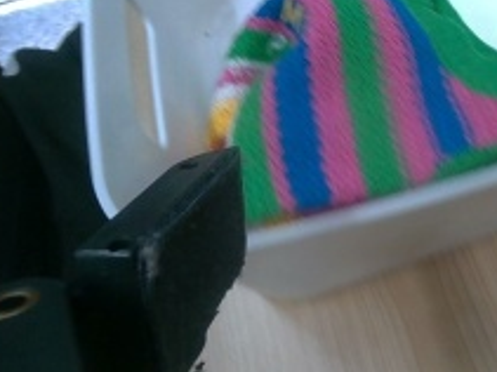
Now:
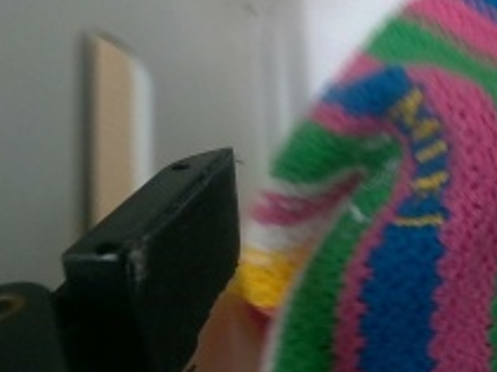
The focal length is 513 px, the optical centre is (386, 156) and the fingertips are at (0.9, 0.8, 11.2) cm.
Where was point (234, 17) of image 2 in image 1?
[199, 36]
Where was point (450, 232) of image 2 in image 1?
[312, 55]
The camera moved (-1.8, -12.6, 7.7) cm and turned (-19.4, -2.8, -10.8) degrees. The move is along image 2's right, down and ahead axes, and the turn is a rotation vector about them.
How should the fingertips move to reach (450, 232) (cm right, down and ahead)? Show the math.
Same point in image 1: (312, 55)
Lens distortion: small
Without the rotation = (312, 55) rotated by (19.4, 2.8, 10.8) degrees = (370, -157)
Disparity in y = -157 - 232 = -389 px
Pixels from centre = -157 - 156 = -313 px
Depth = (focal length · move down - pixels from centre · move ahead) / disparity = (513 · (-12.6) - (-313) · 7.7) / (-389) = (-6463.8 - (-2410.1)) / (-389) = -4053.7 / (-389) = 10.4 cm
Right of the camera = (x - centre x) · depth / focal length = (450 - 386) · 10.4 / 513 = 1.3 cm
Down from the camera = (y - centre y) · depth / focal length = (232 - 156) · 10.4 / 513 = 1.5 cm
From the fingertips = (right, down, depth) - fingertips = (1.3, 1.5, 10.4) - (0.9, 0.8, 11.2) = (0.4, 0.7, -0.8) cm
Would closing now pinch that exact spot? yes
